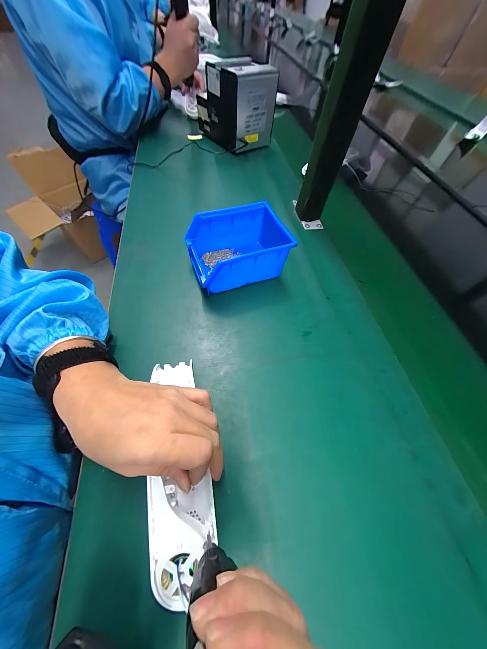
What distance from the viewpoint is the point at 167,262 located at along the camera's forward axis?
0.38m

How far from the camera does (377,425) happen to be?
9.79 inches

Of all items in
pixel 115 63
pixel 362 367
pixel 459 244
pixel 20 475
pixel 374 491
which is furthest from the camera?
pixel 459 244

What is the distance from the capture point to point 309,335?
30.7 cm

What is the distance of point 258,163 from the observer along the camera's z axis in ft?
1.93

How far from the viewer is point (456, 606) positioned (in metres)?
0.17

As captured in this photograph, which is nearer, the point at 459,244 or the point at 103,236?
the point at 459,244

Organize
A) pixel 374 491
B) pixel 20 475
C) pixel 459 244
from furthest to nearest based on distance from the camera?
pixel 459 244, pixel 374 491, pixel 20 475

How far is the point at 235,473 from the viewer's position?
0.22 m

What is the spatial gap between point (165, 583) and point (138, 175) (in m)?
0.67

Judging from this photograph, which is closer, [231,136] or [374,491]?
[374,491]

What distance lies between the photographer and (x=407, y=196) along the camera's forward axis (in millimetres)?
669

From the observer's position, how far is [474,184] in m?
1.13

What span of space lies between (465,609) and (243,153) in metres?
0.82

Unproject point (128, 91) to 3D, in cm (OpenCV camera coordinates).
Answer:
(-27.0, -54.7, 50.0)

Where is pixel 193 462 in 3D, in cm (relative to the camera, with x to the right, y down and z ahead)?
(-3.5, 9.7, 14.9)

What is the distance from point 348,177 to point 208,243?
439 millimetres

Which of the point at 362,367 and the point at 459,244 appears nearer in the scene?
the point at 362,367

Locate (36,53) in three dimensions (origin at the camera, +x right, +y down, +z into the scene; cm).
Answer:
(-46.2, -60.5, 47.6)

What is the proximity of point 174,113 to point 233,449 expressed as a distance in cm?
98.7

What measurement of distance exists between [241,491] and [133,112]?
827 mm

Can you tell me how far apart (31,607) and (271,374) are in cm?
25.9

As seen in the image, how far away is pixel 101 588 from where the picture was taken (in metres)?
0.17
